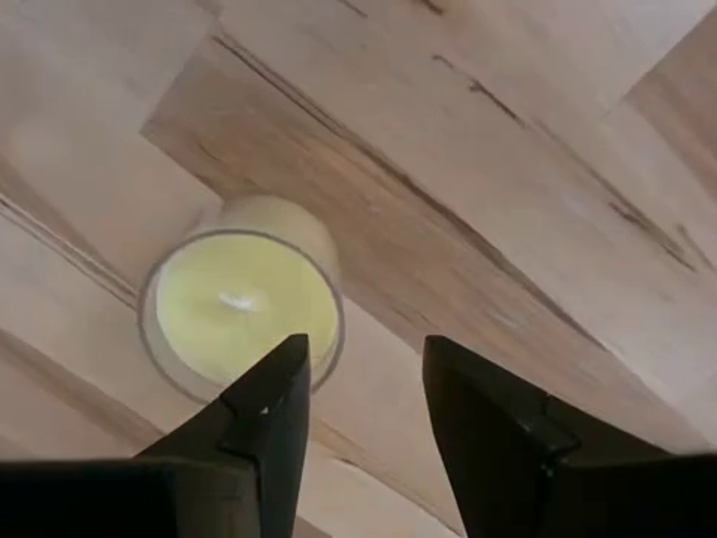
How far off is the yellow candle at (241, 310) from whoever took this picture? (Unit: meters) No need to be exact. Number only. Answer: 0.15
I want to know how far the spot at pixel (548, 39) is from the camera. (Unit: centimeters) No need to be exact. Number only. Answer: 14
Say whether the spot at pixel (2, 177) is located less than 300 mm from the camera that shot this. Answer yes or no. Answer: yes
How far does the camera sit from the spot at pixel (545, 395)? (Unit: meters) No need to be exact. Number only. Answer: 0.08
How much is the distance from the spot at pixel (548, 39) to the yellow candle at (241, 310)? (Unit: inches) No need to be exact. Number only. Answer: 5
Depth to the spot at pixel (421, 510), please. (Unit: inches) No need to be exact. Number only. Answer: 8
